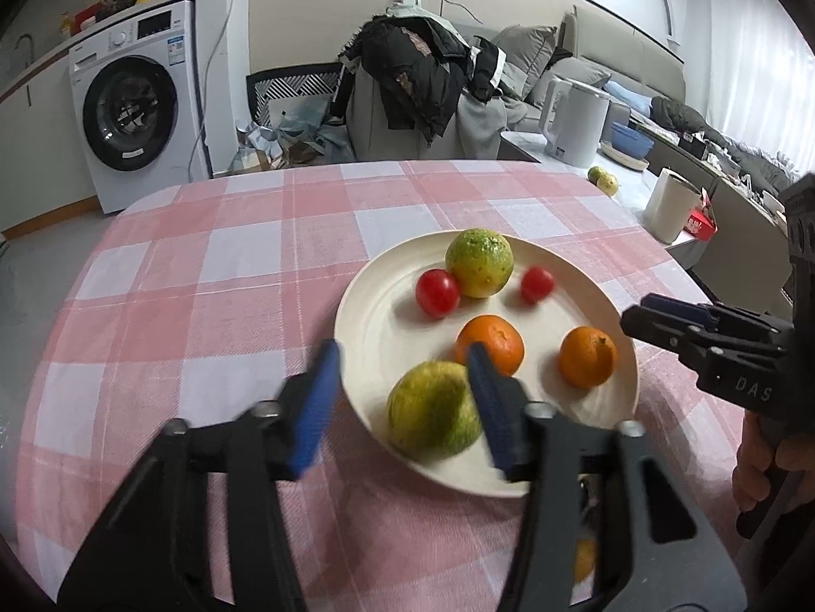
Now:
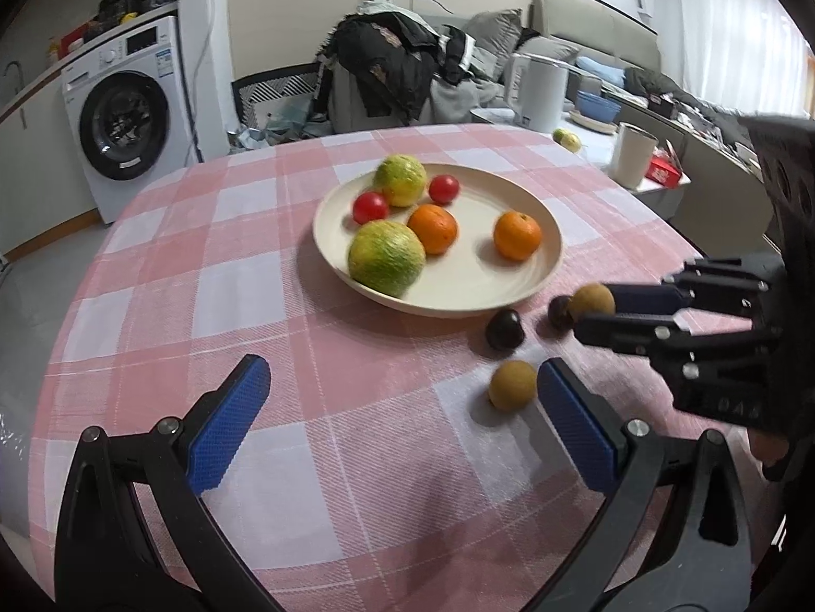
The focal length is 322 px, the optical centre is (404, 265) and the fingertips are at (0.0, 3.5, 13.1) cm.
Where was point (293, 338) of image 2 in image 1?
[309, 496]
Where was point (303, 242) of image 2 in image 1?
[316, 339]
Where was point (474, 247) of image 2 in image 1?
[538, 363]
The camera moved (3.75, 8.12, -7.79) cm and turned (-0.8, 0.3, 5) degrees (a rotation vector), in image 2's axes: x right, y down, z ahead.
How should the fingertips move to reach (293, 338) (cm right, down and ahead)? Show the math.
Same point in image 1: (309, 496)
Lens distortion: too large to triangulate
Depth by eye: about 22.5 cm
Right of the camera: about -8.2 cm
Down from the camera: about 5.4 cm
From the fingertips = (right, down, depth) - fingertips = (-8.2, 5.4, 22.5) - (0.0, 3.5, 13.1) = (-8.2, 1.9, 9.4) cm
If I closed now, would that point be between the fingertips? no
